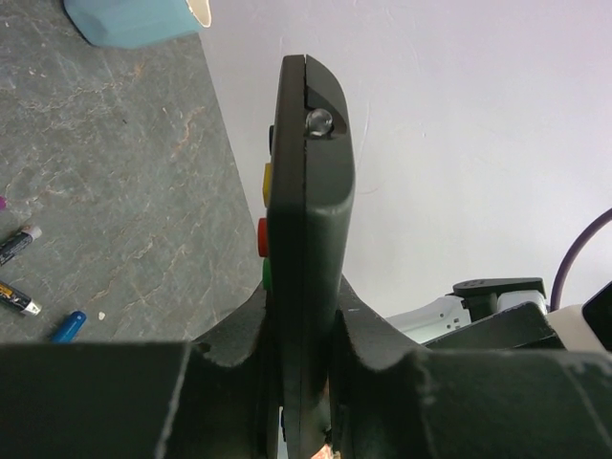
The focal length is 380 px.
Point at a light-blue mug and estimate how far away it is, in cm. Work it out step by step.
Location: (130, 24)
Opposite edges: (75, 24), (209, 24)
Span in the image = 209 − 75 = 134 px
True span ≈ 11.8 cm
Distance from the camera = focal length × true span ÷ span in the image = 380 × 11.8 ÷ 134 = 33.5 cm
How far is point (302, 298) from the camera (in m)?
0.069
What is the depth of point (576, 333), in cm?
19.8
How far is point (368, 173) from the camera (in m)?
0.749
